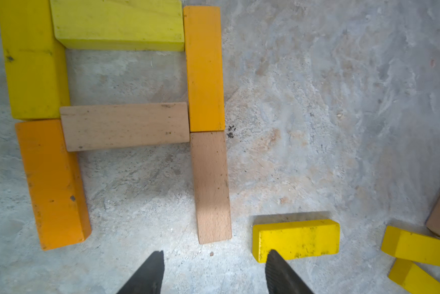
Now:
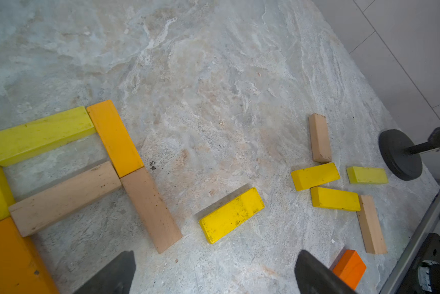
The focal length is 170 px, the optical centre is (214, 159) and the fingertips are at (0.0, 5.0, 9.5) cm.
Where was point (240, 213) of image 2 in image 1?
[305, 246]
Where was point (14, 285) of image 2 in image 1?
[49, 200]
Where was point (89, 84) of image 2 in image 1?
out of view
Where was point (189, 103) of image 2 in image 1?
[313, 64]
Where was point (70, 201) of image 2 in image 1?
[126, 133]
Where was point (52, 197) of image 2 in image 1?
[109, 119]
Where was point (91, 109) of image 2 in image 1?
[188, 12]
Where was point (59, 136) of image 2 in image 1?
[138, 36]
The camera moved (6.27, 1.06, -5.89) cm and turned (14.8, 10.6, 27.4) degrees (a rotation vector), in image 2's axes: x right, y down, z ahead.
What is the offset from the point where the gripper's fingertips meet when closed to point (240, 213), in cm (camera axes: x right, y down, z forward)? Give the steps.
Match in image 1: (305, 246)
Lens distortion: small
Corrected for the turn = (305, 246) rotated by (-14.8, -10.6, -27.4) degrees = (318, 246)
Disparity in x = 318 − 240 = 78 px
Pixels from centre = 318 − 214 = 104 px
Depth = (focal length × move right − pixels from centre × move ahead) / disparity = (170 × 6.27 − 104 × (-5.89)) / 78 = (1065.9 − (-612.56)) / 78 = 1678.46 / 78 = 21.5 cm
Right of the camera ≈ 3.2 cm
Down from the camera ≈ 6.5 cm
From the fingertips = (right, down, depth) − fingertips = (3.2, 6.5, 21.5) − (0.0, 5.0, 9.5) = (3.2, 1.5, 12.0) cm
If I closed now, would that point be between the fingertips? no
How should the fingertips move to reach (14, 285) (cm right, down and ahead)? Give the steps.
Match in image 1: (49, 200)
Lens distortion: small
Corrected for the turn = (49, 200) rotated by (-14.8, -10.6, -27.4) degrees = (0, 389)
Disparity in y = 389 − 285 = 104 px
Pixels from centre = 389 − 159 = 230 px
Depth = (focal length × move down − pixels from centre × move ahead) / disparity = (170 × 1.06 − 230 × (-5.89)) / 104 = (180.2 − (-1354.7)) / 104 = 1534.9 / 104 = 14.8 cm
Right of the camera ≈ -17.6 cm
Down from the camera ≈ 10.4 cm
From the fingertips = (right, down, depth) − fingertips = (-17.6, 10.4, 14.8) − (0.0, 5.0, 9.5) = (-17.6, 5.4, 5.3) cm
If I closed now, would that point be between the fingertips? no
